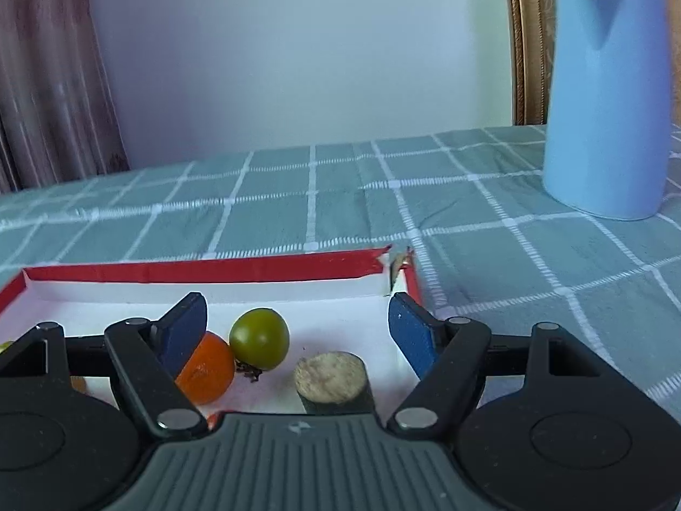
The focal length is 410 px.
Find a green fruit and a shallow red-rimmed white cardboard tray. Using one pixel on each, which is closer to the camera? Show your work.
Green fruit: at (259, 334), depth ~ 21.4 cm
Shallow red-rimmed white cardboard tray: at (331, 297), depth ~ 27.3 cm
Depths: 21.4 < 27.3
Closer: green fruit
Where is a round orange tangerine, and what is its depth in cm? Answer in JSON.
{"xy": [204, 378], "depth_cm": 19.5}
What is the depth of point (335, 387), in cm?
17.1
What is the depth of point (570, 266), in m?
0.261
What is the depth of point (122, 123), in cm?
129.9
